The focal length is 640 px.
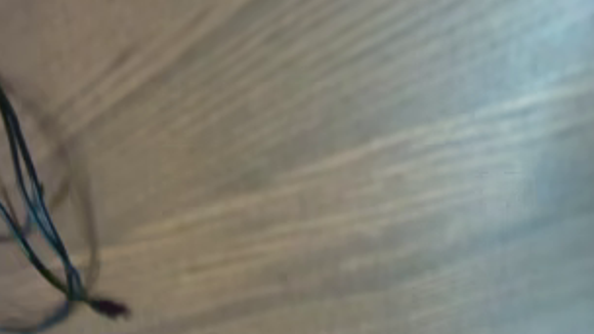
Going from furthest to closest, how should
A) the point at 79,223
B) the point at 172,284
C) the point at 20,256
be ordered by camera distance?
1. the point at 20,256
2. the point at 79,223
3. the point at 172,284

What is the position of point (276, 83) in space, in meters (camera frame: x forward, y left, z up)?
(0.415, 0.011, 0.053)

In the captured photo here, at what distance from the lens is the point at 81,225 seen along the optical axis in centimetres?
52.0

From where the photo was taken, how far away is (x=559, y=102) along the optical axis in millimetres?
331

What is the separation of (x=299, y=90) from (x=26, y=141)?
9.57 inches

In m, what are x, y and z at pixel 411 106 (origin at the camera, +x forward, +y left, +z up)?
(0.374, -0.069, 0.036)

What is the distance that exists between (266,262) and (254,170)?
6.4 centimetres

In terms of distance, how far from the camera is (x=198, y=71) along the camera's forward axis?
17.40 inches

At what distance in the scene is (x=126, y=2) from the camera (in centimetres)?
46.1

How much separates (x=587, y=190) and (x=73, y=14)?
0.371 meters

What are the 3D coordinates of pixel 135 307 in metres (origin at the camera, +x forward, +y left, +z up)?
(0.510, 0.120, -0.108)

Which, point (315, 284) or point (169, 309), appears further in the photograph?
point (169, 309)

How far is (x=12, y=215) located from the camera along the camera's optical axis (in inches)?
21.80

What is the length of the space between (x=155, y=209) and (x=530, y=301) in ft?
0.894

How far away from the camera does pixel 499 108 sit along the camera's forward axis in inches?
13.72

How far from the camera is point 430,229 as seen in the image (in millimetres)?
382

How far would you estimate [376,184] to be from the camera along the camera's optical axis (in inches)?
15.52

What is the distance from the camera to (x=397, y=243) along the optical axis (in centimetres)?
39.4

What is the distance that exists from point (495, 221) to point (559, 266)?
0.149ft

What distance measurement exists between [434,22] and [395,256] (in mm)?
146

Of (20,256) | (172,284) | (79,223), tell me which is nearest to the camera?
(172,284)

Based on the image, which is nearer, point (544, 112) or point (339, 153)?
point (544, 112)

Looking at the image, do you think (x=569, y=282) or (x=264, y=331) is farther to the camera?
(x=264, y=331)
